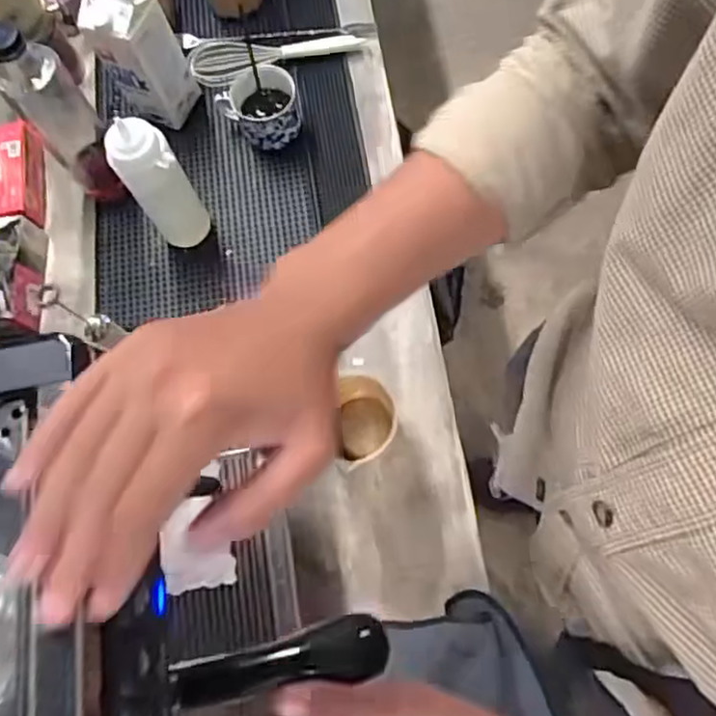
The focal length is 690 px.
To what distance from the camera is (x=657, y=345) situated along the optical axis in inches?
13.30

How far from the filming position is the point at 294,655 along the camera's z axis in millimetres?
461

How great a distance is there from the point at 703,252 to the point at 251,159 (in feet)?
2.349

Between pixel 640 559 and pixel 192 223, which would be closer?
pixel 640 559

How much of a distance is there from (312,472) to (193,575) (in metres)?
0.372

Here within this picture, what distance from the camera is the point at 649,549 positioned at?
35.3 centimetres

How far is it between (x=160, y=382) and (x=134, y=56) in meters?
0.653

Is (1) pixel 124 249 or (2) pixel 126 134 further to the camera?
(1) pixel 124 249

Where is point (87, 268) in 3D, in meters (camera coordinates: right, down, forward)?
(-0.367, -0.125, 0.923)

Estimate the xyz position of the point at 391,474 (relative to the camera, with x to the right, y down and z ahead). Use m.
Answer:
(0.037, 0.125, 0.824)

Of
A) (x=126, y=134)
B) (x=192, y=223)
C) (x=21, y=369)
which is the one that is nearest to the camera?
(x=21, y=369)

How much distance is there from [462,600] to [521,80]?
565 millimetres

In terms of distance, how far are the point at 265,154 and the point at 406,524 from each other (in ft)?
1.638

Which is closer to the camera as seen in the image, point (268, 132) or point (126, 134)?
point (126, 134)

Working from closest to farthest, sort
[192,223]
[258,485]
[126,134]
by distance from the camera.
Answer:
[258,485]
[126,134]
[192,223]

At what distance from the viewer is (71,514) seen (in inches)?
12.00

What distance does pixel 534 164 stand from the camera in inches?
15.72

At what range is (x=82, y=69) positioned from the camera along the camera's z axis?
39.13 inches

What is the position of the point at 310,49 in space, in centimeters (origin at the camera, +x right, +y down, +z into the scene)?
(-7.0, -44.9, 94.1)

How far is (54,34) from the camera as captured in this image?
2.966 feet

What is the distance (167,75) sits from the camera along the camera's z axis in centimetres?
86.5

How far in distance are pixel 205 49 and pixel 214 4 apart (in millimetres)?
107

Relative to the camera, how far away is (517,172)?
15.74 inches
